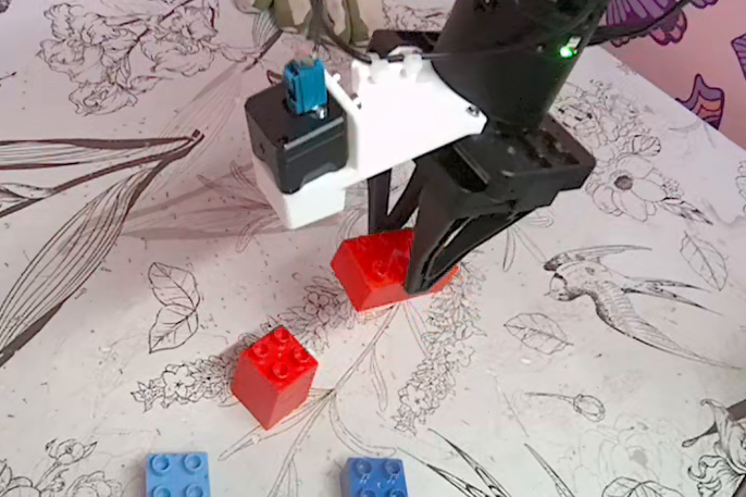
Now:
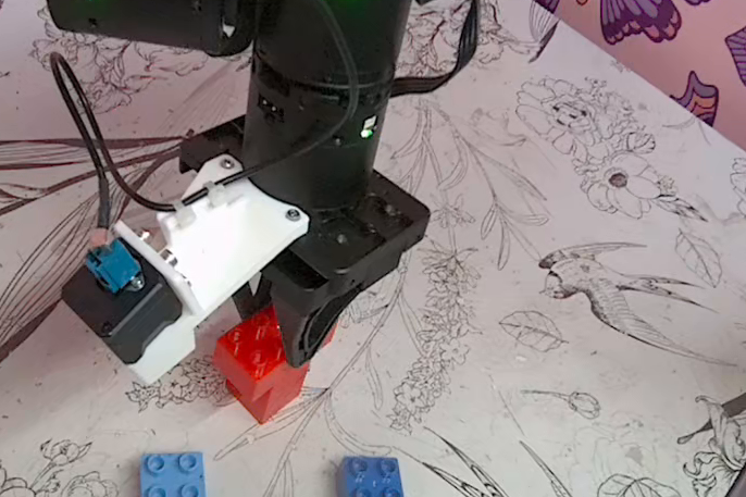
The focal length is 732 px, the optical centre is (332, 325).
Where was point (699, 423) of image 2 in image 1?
[704, 426]
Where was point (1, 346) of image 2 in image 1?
[7, 345]
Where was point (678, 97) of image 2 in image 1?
[683, 100]
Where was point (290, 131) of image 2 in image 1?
moved
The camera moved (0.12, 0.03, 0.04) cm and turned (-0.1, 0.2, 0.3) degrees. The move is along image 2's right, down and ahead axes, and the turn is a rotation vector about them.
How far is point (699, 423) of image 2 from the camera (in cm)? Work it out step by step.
In image 1: (704, 426)
Lens distortion: small
With the camera's turn undone = (704, 426) rotated by (0.1, -0.2, -0.3) degrees = (701, 423)
Parallax in x = 701 - 699 = 2 px, too small to triangulate
Depth ≈ 49.6 cm
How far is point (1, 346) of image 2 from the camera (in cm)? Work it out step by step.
In image 1: (7, 345)
Lens distortion: small
With the camera's turn undone = (7, 345) rotated by (0.1, -0.2, -0.3) degrees = (4, 345)
Parallax in x = 4 - 1 = 3 px, too small to triangulate
Depth ≈ 41.1 cm
